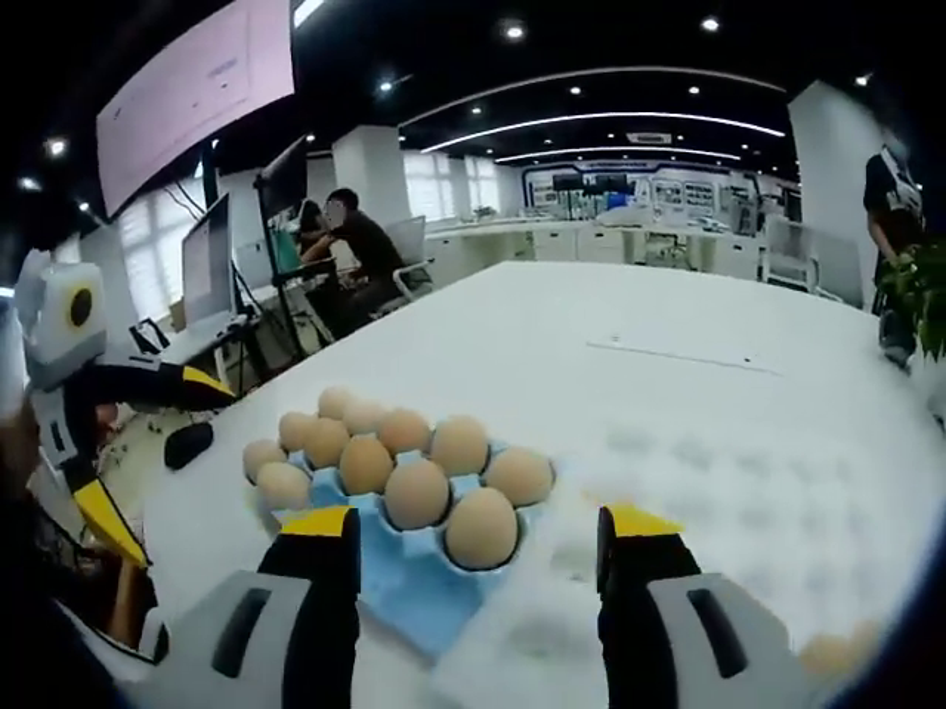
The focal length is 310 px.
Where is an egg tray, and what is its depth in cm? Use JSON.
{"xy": [424, 597], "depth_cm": 12.5}
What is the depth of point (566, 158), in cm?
542.8
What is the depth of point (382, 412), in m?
0.259
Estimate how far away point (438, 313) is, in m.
0.641
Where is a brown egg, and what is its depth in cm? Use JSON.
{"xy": [458, 446], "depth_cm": 20.4}
